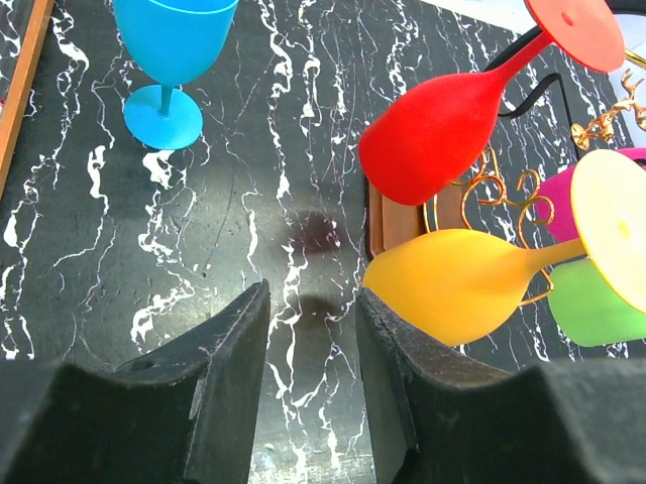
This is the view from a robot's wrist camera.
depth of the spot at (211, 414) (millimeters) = 70
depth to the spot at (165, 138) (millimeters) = 385
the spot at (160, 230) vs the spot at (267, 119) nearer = spot at (160, 230)
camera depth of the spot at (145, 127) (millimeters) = 380
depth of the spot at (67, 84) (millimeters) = 366
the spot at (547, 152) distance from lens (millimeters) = 632
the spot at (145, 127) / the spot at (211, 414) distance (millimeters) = 371
